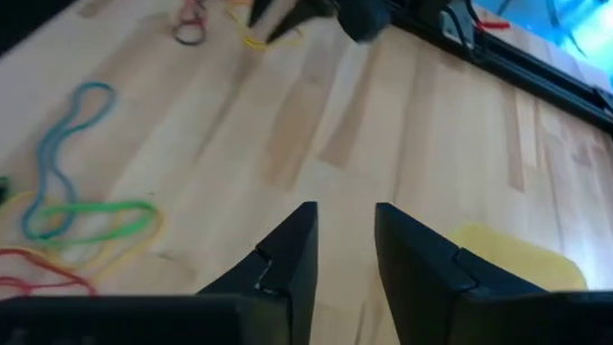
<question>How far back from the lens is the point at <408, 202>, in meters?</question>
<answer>It's 0.367 meters away.</answer>
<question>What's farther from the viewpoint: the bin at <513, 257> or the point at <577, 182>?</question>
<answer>The point at <577, 182> is further.</answer>
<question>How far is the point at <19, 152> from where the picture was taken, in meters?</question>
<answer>0.280 meters or so.</answer>
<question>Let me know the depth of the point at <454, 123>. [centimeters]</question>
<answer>45.2 centimeters or so.</answer>
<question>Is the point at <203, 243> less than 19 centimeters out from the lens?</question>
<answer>no</answer>
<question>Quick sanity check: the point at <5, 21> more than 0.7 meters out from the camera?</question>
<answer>no</answer>
